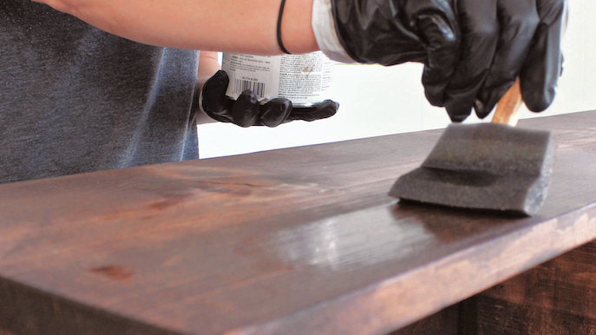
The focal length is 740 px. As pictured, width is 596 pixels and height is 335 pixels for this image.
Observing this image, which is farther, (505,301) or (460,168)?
(505,301)

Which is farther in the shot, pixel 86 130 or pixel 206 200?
pixel 86 130

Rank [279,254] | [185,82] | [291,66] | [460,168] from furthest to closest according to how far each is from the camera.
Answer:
1. [185,82]
2. [291,66]
3. [460,168]
4. [279,254]

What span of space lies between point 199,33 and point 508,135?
30cm

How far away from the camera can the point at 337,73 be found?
2.64m

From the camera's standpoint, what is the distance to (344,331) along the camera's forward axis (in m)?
0.36

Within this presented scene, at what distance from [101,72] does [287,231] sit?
720 millimetres

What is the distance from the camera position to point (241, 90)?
1.08 m

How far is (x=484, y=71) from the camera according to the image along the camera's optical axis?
23.2 inches

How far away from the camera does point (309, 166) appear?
80cm

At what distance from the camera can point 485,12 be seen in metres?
0.57

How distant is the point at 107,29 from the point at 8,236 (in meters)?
0.36

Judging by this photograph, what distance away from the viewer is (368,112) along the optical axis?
281cm

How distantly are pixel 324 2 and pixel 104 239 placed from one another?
11.0 inches

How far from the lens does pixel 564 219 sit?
53 centimetres

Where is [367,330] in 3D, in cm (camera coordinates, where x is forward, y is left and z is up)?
(37, -4, -8)

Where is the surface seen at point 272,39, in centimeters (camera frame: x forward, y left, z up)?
(66, 2, 11)

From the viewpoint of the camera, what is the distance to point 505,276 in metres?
0.48

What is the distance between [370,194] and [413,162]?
0.69ft

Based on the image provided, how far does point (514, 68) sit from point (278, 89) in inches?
18.6

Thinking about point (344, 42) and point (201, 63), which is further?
point (201, 63)

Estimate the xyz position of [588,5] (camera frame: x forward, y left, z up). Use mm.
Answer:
(2978, -1183, 659)

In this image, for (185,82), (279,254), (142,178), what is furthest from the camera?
(185,82)
